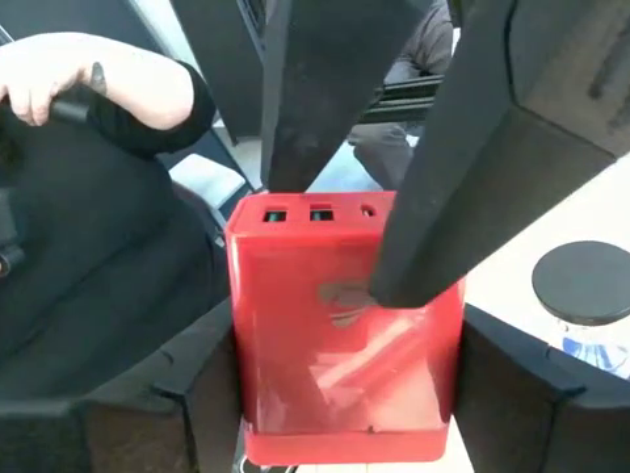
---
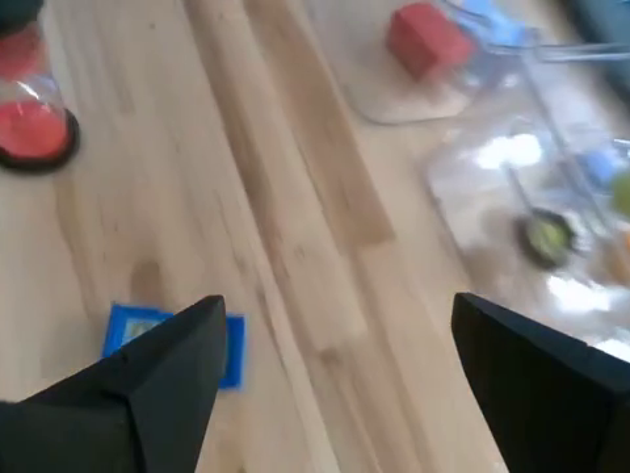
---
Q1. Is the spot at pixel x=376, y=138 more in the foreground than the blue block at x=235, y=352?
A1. No

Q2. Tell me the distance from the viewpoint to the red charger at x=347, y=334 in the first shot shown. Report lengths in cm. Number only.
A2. 8.4

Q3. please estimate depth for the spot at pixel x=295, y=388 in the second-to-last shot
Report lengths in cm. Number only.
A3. 9.0

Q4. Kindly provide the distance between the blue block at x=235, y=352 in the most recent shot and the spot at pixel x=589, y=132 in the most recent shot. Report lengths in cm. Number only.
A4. 38.2

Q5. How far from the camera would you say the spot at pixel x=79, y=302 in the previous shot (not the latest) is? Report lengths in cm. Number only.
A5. 56.7

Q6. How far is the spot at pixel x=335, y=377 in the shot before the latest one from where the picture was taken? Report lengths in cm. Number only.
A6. 8.8

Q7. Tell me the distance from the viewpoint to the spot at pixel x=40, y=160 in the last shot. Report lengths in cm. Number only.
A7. 21.1

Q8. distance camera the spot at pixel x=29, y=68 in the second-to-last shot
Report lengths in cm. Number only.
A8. 41.7

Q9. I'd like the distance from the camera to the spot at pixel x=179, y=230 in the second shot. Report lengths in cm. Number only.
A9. 23.0

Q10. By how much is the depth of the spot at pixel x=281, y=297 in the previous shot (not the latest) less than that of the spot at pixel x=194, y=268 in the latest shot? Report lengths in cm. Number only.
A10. 14.3

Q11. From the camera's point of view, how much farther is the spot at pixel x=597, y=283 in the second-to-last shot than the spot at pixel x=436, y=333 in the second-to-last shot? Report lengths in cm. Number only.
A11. 11.4

